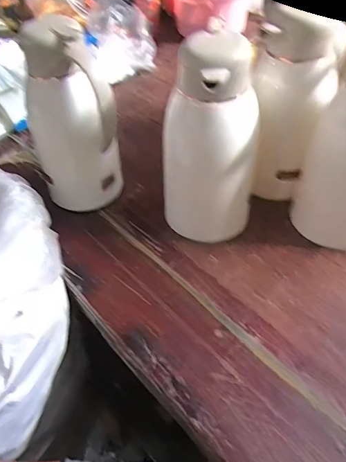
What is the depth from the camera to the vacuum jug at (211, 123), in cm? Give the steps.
Edge pixels: (211, 31), (211, 242)
Physical span across the view ≈ 29.0 cm
Span in pixels = 242 − 31 = 211 px
Focal length ≈ 410 px
Depth = focal length × physical span ÷ span in pixels = 410 × 29.0 ÷ 211 = 56.4 cm
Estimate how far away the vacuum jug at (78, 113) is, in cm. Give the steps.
Edge pixels: (60, 14), (80, 211)
Physical span across the view ≈ 30.4 cm
Span in pixels = √((80 − 60)² + (211 − 14)²) = 198 px
Depth = focal length × physical span ÷ span in pixels = 410 × 30.4 ÷ 198 = 62.9 cm
